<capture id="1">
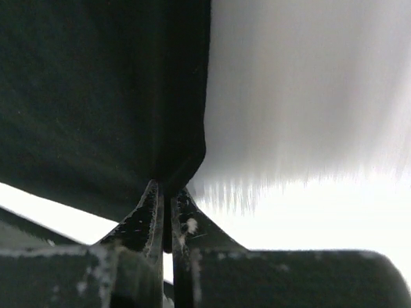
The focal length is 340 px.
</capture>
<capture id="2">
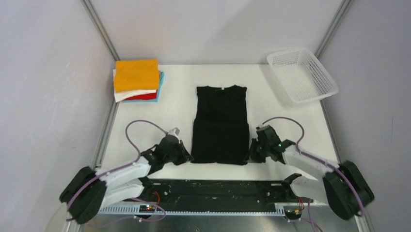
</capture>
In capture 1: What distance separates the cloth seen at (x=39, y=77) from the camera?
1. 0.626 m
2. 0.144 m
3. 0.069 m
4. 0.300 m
2.
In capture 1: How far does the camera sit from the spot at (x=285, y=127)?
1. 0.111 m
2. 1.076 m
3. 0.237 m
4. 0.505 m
1.
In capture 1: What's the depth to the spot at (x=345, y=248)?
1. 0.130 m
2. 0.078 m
1.
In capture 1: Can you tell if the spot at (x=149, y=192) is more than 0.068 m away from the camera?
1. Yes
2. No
1.
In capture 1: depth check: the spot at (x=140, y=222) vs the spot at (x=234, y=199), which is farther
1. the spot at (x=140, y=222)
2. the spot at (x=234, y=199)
2.
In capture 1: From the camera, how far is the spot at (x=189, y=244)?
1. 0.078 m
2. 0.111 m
1.
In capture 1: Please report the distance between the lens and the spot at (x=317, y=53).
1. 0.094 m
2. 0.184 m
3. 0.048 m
1.
